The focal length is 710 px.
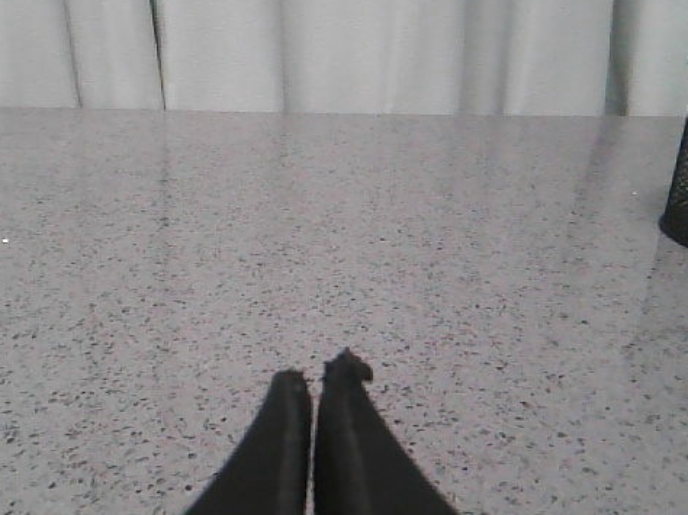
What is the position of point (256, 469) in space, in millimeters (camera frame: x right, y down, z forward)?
(-10, 24, 84)

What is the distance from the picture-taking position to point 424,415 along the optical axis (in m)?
0.26

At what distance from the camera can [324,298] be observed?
0.33m

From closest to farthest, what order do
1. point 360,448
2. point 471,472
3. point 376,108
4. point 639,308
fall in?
1. point 360,448
2. point 471,472
3. point 639,308
4. point 376,108

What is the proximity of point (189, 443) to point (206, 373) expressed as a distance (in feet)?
0.13

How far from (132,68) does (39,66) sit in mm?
77

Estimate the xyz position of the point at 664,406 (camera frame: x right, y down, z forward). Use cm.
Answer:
(11.7, 5.4, 27.3)

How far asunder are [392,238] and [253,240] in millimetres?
77

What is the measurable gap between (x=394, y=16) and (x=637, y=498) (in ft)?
1.52

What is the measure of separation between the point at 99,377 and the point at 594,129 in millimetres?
483

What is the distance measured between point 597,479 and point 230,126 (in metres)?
0.43

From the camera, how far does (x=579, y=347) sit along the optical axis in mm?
307

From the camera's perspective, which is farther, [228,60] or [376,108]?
[376,108]

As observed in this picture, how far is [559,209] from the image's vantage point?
0.45m

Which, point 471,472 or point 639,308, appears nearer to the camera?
point 471,472

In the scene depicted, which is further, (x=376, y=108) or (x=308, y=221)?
(x=376, y=108)

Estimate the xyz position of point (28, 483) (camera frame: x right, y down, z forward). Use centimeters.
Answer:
(-9.8, 7.0, 22.3)

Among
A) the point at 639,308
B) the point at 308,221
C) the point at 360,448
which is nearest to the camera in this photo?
the point at 360,448

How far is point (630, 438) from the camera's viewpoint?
0.840ft

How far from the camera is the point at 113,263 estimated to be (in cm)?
35.9

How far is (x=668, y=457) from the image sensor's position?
0.25m

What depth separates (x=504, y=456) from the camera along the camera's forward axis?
0.24 metres

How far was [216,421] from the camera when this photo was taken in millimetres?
253
